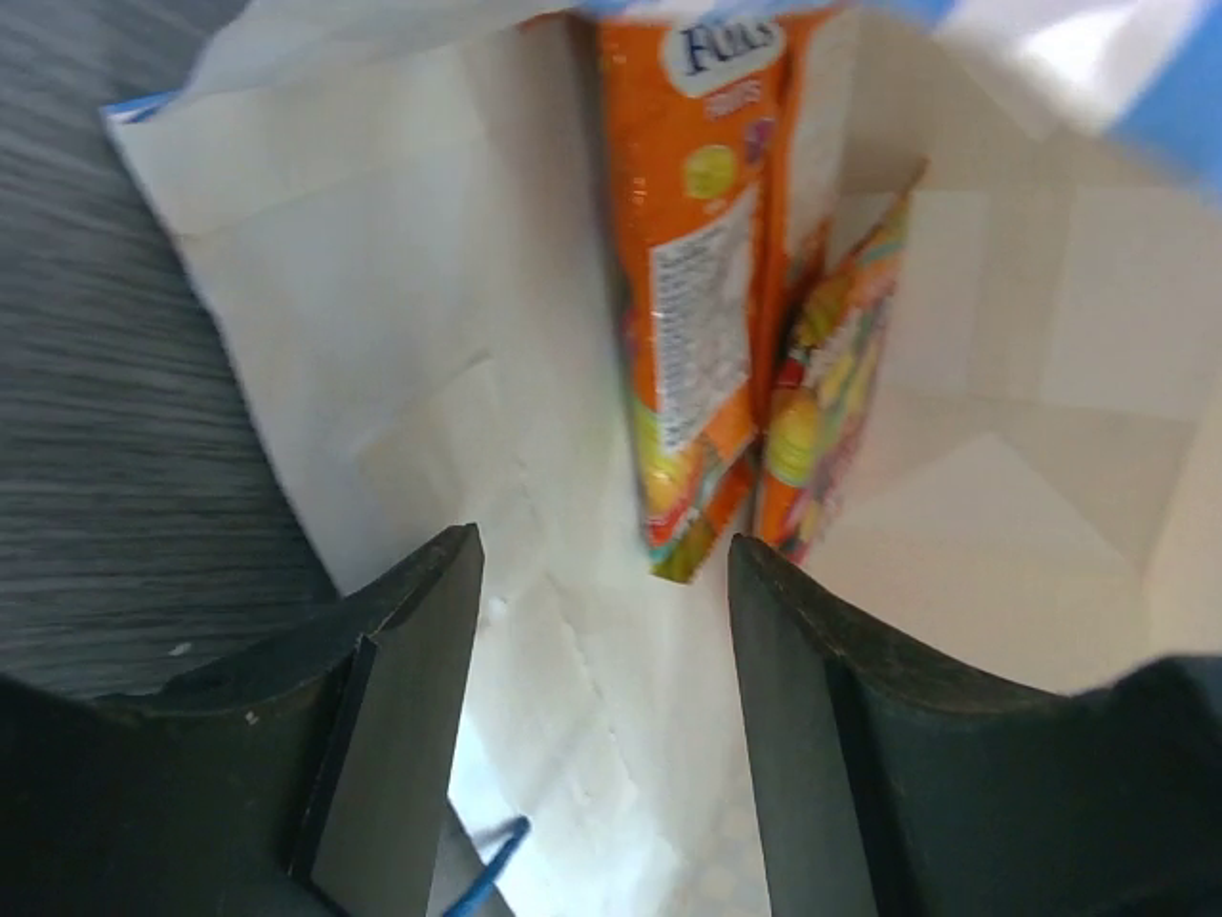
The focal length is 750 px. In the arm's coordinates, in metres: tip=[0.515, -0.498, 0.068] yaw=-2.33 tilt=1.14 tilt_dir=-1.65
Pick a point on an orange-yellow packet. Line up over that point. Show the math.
Orange-yellow packet: at (690, 86)
Spot straight below the gripper: (482, 518)
Offset right in the image: about 0.042 m
Offset up in the image: about 0.092 m
Image right, in the arm's axes = (cos(yaw), sin(yaw)) = (cos(-2.33), sin(-2.33)) = (-0.688, -0.725)
Image up, in the arm's axes = (-sin(yaw), cos(yaw)) = (0.725, -0.688)
Move = offset right * image right + offset up * image up = 0.042 * (-0.688, -0.725) + 0.092 * (0.725, -0.688) = (0.038, -0.094) m
Goal = tip + move = (0.515, -0.498) + (0.038, -0.094) = (0.553, -0.592) m
Distance to move = sqrt(0.038^2 + (-0.094)^2) = 0.101 m
Already lined up (within 0.02 m)? 0.101 >= 0.02, so no
